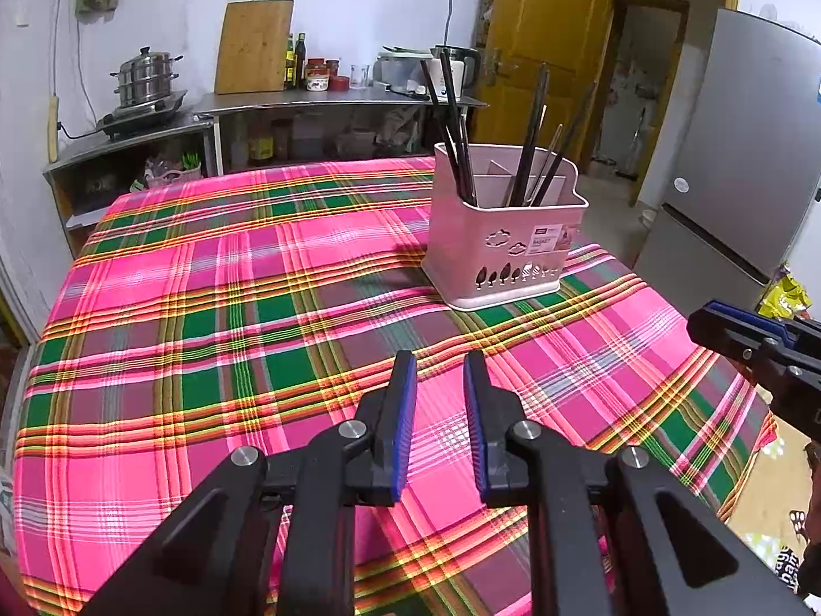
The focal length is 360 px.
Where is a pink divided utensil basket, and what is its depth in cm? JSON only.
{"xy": [487, 254], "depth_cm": 32.6}
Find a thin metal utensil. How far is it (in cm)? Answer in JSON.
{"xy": [522, 174], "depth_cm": 33.2}
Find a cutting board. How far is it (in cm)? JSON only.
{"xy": [256, 28], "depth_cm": 111.2}
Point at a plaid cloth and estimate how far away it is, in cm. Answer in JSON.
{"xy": [227, 312], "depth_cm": 29.2}
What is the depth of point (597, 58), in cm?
169.7
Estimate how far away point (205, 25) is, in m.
1.007
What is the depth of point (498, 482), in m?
0.065
